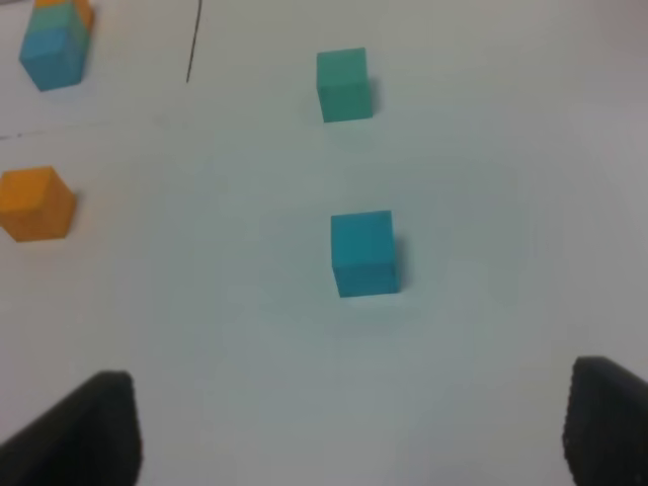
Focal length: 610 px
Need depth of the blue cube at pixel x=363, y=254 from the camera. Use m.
0.378 metres
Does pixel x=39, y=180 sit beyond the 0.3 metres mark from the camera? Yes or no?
yes
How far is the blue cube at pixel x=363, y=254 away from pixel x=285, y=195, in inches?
4.5 inches
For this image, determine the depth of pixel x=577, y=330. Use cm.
37.2 centimetres
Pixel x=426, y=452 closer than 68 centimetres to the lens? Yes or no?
yes
